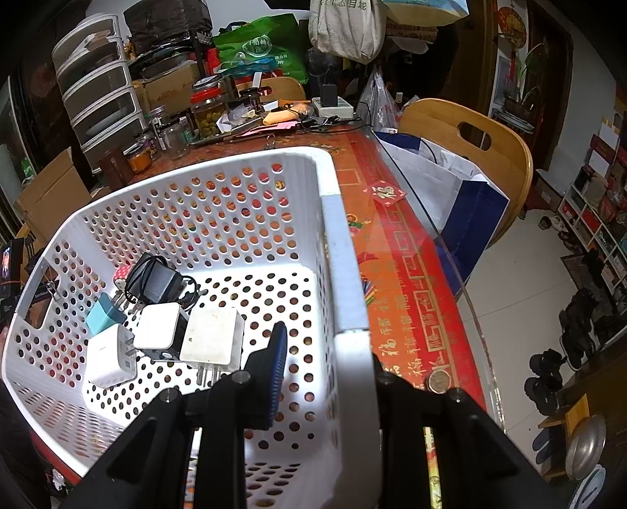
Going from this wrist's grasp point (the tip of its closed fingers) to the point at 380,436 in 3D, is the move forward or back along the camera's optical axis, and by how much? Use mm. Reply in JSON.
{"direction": "back", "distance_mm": 73}

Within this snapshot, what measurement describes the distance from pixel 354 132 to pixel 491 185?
328 mm

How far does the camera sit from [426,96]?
0.68 metres

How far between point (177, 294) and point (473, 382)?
0.30 m

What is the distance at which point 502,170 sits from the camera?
345 mm

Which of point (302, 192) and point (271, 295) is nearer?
point (302, 192)

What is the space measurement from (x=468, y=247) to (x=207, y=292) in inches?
20.10

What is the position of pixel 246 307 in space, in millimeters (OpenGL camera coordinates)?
(-60, -36, -213)

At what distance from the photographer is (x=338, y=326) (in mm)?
74

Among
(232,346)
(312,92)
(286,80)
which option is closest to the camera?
(232,346)

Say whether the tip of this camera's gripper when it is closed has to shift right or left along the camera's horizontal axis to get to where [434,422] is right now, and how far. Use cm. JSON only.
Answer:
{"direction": "right", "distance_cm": 4.3}

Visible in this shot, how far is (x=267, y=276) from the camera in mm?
233

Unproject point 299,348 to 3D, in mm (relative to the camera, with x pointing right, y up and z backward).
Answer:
(-9, -64, -186)

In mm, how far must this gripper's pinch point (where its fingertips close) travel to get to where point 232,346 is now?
75

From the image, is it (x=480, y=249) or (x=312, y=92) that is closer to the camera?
(x=480, y=249)

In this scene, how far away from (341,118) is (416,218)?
1.387 feet

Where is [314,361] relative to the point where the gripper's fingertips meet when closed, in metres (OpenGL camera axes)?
(0.001, -0.036, -0.049)

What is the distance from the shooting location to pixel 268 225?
20.4cm

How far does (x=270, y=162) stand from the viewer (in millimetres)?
160

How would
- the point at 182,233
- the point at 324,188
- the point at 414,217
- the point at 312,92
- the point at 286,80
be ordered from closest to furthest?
1. the point at 324,188
2. the point at 182,233
3. the point at 414,217
4. the point at 286,80
5. the point at 312,92

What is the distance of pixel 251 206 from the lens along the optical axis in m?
0.19

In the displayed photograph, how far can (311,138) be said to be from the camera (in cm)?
47.9

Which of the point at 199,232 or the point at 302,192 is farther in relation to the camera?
the point at 199,232

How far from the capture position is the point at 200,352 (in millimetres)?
163

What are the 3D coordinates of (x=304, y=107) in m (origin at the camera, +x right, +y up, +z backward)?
(-0.019, 0.428, -0.535)

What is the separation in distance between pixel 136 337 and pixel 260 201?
164 mm

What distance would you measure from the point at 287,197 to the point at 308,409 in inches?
6.36
